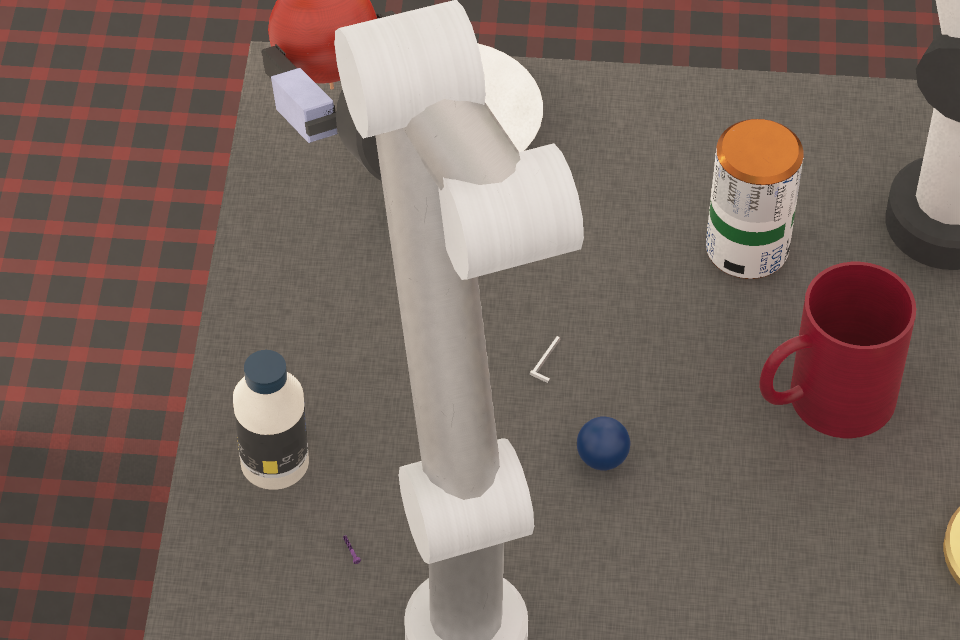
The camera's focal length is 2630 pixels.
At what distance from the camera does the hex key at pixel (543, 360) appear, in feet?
about 6.6 ft
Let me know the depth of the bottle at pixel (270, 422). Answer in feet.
about 6.2 ft
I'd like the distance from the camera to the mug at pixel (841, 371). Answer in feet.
about 6.3 ft
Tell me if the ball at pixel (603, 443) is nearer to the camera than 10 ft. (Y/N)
Y
